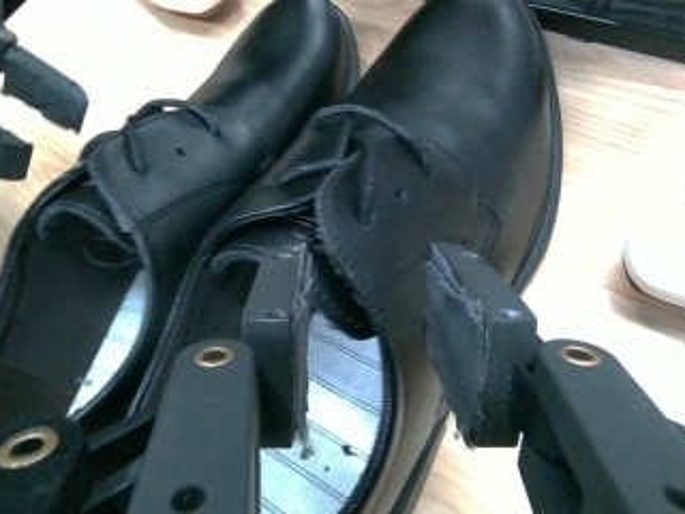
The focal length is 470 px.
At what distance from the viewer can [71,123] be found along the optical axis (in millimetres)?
226

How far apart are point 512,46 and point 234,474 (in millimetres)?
191

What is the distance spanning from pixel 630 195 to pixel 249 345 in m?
0.196

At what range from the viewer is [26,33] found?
42.3cm

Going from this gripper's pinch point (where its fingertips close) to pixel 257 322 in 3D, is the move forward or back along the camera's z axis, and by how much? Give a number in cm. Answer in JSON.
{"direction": "back", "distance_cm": 4.0}

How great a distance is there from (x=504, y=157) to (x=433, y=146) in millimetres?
36

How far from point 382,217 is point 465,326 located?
4.7cm

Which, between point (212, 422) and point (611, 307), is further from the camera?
point (611, 307)

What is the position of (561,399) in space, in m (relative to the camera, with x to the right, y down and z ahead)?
(0.029, 0.019, 0.063)

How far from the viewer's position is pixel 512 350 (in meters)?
0.074

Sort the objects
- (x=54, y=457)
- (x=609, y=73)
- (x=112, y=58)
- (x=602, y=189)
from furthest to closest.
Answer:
(x=112, y=58) > (x=609, y=73) > (x=602, y=189) > (x=54, y=457)

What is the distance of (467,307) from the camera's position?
7.9cm

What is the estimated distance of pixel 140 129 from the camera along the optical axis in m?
0.181

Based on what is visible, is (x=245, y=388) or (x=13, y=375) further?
(x=13, y=375)

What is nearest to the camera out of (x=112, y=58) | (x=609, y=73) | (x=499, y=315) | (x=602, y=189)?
(x=499, y=315)

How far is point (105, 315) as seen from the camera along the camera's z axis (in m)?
0.218

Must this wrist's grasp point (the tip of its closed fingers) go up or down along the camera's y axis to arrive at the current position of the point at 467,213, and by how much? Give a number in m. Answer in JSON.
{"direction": "up", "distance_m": 0.021}

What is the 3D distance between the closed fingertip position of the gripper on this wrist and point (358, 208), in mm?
19

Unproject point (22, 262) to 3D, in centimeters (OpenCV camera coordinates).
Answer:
(-12.7, 0.2, 18.0)

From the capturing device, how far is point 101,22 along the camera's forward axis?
39.1cm

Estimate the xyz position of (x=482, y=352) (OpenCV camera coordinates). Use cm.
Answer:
(2.2, 1.5, 7.5)

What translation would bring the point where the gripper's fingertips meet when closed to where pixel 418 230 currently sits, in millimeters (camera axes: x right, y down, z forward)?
(15, -14, 19)

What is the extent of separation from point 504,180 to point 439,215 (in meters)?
0.044

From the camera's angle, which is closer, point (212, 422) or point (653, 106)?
point (212, 422)

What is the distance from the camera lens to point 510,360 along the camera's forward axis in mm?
74

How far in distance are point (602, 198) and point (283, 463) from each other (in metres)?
0.182

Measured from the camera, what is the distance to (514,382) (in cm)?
7.5
